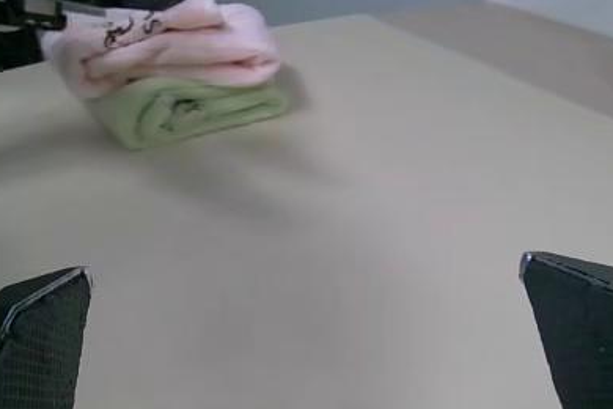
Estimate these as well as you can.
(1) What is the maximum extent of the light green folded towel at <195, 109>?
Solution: about 6.1 in
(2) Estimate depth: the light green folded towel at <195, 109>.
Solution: about 19.6 in
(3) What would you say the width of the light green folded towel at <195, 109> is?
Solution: about 1.9 in
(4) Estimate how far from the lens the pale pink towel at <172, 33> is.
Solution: about 18.9 in
